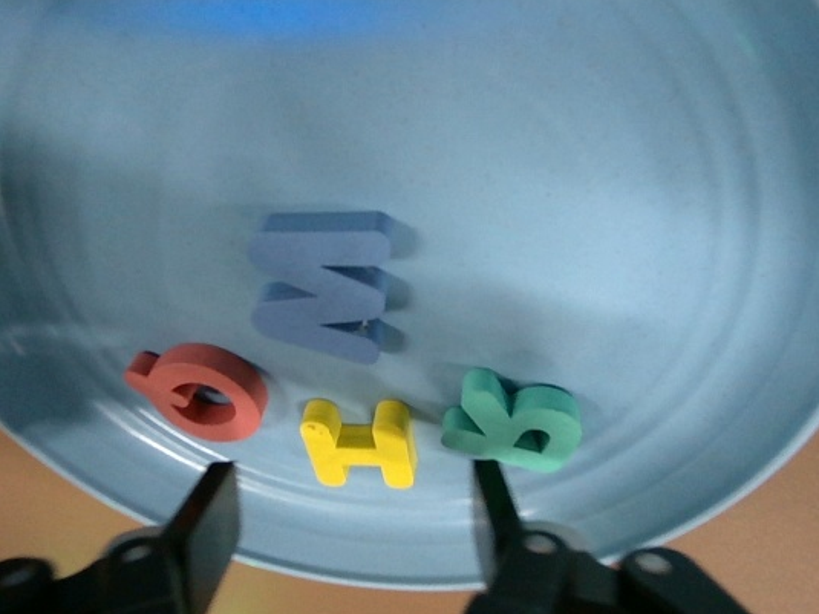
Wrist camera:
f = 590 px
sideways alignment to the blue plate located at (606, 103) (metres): 0.049 right
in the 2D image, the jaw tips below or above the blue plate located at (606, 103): below
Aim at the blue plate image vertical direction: up
